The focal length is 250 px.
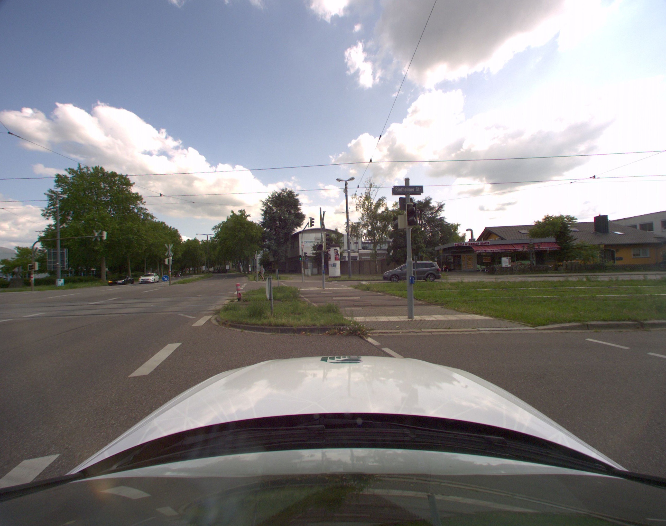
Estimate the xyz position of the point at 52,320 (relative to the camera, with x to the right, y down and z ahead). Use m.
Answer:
(-9.28, 1.90, 8.10)

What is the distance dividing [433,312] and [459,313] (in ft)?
2.22

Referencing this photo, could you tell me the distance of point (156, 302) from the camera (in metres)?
12.3

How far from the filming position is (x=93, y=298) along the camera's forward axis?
1533 centimetres

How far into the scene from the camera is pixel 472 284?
14865 millimetres

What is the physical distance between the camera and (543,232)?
3148cm

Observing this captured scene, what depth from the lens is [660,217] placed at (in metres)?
40.1

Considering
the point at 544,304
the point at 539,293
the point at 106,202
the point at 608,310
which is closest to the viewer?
the point at 608,310

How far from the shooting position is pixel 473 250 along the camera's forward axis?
3330cm

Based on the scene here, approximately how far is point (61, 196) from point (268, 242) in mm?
29648

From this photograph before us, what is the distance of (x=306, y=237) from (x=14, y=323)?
45816 millimetres

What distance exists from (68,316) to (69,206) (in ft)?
131

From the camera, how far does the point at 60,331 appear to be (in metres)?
6.39

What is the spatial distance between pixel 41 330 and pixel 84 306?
6998 millimetres

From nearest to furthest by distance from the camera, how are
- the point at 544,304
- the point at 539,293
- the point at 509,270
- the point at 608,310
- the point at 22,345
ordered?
the point at 22,345, the point at 608,310, the point at 544,304, the point at 539,293, the point at 509,270

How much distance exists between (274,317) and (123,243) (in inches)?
1873

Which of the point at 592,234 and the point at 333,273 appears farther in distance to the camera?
the point at 592,234

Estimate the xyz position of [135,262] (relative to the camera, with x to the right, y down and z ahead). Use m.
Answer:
(-51.41, 0.15, 63.49)

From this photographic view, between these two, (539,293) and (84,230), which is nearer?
(539,293)

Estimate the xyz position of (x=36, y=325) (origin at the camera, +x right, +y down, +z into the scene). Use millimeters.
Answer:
(-8795, 1856, 7281)

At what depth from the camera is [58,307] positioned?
1183 cm

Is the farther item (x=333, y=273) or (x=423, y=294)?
(x=333, y=273)

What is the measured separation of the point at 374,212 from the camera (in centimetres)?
3410
